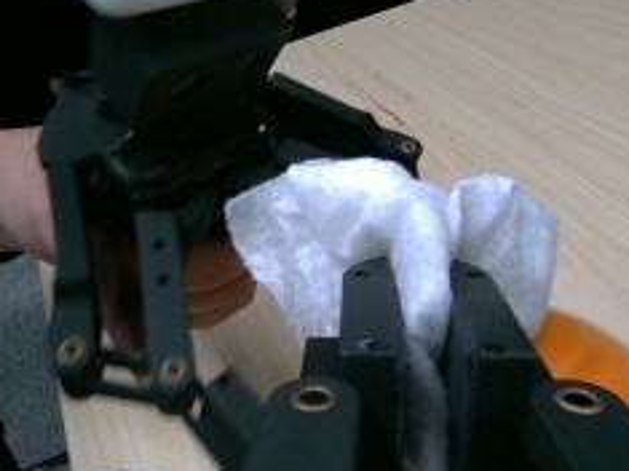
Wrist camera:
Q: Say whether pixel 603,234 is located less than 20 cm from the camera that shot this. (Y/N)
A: N.
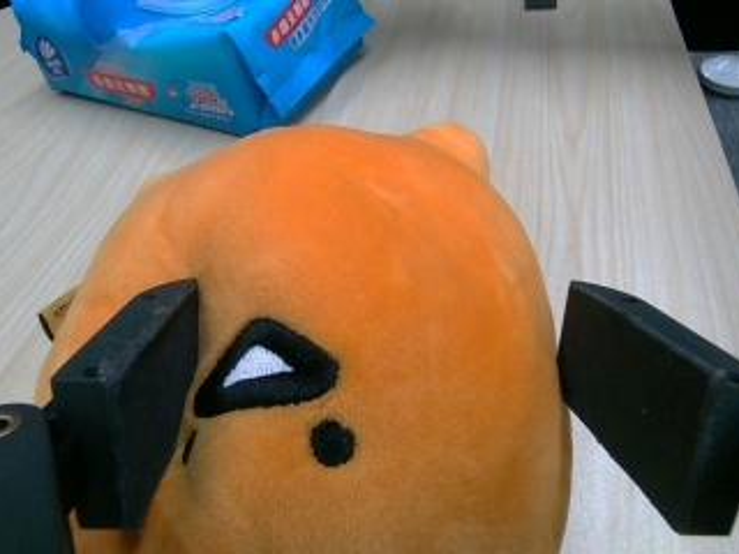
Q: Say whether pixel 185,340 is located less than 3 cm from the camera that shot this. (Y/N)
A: N.
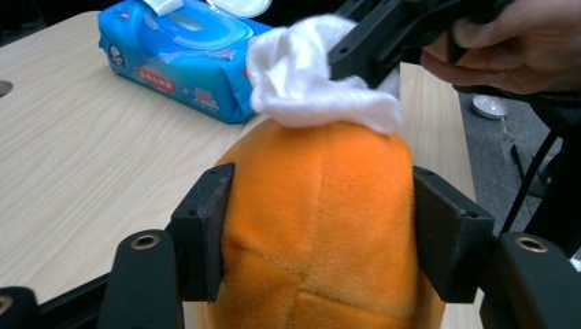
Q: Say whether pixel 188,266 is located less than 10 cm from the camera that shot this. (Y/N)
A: Y.
